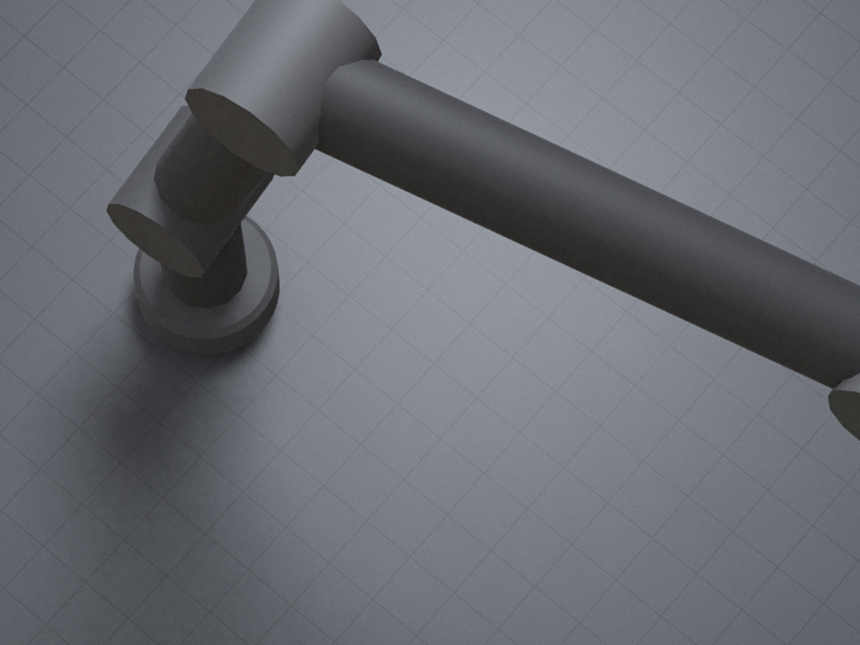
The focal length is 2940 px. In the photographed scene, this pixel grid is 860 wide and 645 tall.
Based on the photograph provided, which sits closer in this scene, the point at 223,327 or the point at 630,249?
the point at 630,249

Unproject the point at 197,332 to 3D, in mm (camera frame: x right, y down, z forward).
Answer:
(-141, 6, 1783)

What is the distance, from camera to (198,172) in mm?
1562

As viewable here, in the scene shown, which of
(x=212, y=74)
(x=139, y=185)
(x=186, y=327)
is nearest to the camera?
(x=212, y=74)

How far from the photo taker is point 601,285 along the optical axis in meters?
1.83

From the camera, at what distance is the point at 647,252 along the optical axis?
1426mm

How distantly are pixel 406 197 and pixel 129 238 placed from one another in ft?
0.73

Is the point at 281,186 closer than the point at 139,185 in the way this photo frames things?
No

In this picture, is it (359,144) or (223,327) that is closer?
(359,144)

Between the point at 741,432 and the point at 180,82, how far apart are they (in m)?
0.42

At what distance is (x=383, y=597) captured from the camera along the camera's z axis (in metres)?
1.76

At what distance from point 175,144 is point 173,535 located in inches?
11.42

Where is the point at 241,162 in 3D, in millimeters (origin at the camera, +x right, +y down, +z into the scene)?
(-97, -82, 1511)

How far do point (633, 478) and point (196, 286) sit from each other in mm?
290

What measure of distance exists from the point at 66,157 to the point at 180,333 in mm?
155

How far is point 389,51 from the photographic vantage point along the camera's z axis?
6.193 ft

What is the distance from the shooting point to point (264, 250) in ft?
5.91

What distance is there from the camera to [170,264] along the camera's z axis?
169.6cm

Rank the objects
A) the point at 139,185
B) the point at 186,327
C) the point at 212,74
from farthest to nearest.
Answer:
the point at 186,327 > the point at 139,185 > the point at 212,74

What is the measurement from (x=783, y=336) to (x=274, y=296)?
18.01 inches

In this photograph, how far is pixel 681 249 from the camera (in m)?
1.43

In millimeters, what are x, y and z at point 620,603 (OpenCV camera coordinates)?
(114, 168, 1760)

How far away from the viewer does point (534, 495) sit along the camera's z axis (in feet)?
5.85
